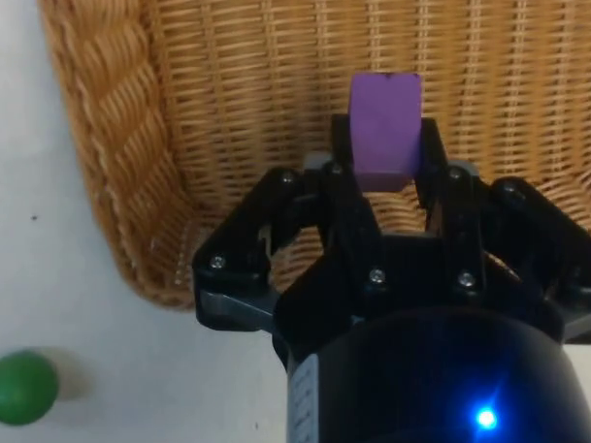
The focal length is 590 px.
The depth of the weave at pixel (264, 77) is 30.8 cm.
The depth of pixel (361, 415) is 10.6 cm.
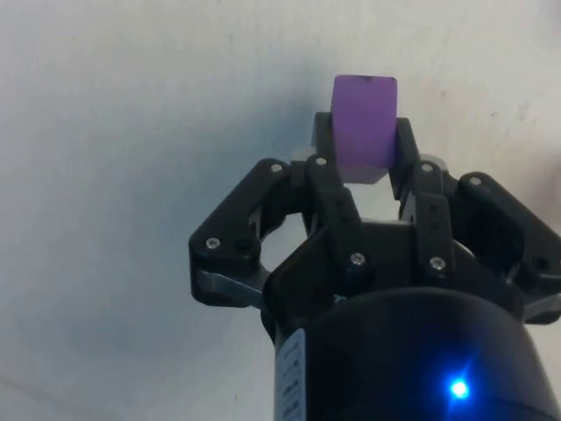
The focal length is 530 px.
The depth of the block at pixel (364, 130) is 20.9 cm.
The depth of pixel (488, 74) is 30.8 cm.
